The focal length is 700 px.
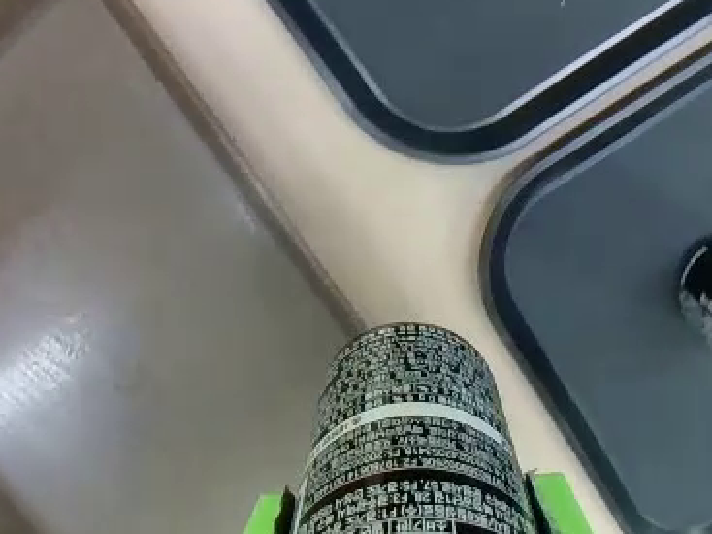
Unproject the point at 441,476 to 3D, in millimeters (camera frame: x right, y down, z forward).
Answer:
(15, 36, 115)

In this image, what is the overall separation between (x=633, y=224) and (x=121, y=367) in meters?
0.277

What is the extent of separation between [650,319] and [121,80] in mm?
289

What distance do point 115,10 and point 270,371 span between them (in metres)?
0.198

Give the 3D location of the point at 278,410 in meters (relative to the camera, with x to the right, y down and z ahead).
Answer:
(-0.042, 0.076, 0.366)

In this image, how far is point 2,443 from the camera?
385mm

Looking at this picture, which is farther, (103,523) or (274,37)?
(103,523)

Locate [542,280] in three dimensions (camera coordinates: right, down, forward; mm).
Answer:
(91, 6, 336)

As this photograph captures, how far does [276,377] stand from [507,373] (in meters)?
0.121

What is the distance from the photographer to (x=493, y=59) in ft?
1.004

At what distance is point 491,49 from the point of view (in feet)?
0.999

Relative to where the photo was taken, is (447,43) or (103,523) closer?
(447,43)

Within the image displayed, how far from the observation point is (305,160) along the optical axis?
1.073 feet

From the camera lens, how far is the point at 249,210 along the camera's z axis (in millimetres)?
333

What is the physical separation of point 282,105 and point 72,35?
0.362 feet

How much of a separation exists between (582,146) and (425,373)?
0.201 m

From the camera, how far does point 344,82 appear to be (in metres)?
0.308

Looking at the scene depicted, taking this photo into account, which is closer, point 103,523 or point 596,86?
point 596,86

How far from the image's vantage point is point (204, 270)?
0.343 m

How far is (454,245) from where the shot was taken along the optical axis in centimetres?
33.6

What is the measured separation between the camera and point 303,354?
1.164 ft
